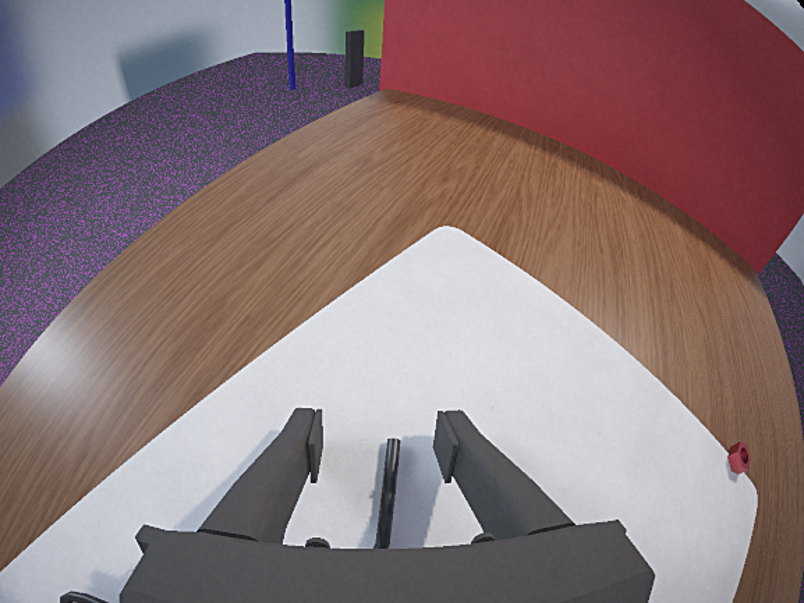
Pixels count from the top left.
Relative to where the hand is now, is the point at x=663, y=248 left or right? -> Right
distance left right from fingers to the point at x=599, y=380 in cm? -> Right 12.8 cm
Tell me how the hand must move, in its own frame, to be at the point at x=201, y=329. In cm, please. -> Left 9.5 cm, up 3.1 cm, forward 4.7 cm
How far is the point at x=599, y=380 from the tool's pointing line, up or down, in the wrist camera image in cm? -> Up 0.7 cm
